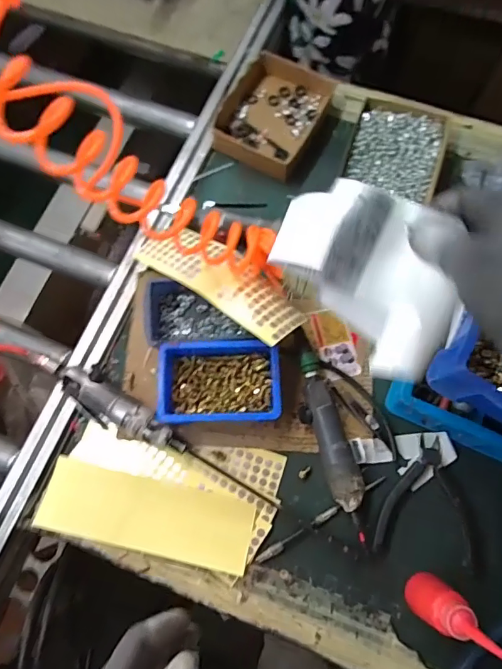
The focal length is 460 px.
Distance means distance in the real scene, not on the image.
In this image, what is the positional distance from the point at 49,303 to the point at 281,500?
0.636 meters

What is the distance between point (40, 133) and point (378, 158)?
1.590 feet

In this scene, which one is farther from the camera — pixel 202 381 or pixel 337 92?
pixel 337 92

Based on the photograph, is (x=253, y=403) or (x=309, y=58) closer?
(x=253, y=403)

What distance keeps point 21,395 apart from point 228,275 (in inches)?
22.66

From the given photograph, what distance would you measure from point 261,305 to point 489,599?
43.2 centimetres

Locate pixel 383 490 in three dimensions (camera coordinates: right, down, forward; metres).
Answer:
(0.165, 0.193, 0.567)

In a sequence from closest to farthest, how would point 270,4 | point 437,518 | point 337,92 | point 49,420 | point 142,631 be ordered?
1. point 142,631
2. point 437,518
3. point 49,420
4. point 337,92
5. point 270,4

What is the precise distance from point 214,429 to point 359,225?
363mm

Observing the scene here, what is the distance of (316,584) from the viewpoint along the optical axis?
0.544m

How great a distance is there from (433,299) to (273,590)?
1.377 ft

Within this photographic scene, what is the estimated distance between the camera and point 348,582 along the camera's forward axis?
0.541 meters

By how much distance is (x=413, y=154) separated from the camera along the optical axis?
0.683 meters

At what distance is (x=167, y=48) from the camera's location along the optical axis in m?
0.817

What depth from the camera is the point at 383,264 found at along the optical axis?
31.4 cm

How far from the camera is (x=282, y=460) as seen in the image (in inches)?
22.96

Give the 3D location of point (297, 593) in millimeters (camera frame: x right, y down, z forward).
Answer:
(55, 307, 541)

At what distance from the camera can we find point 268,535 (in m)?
0.555

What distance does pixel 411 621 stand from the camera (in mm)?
527

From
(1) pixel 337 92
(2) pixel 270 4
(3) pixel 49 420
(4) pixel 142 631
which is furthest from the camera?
(2) pixel 270 4

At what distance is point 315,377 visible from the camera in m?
0.575

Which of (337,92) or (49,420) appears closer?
(49,420)

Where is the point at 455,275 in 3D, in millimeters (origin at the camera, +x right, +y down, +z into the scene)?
(126, -36, 281)
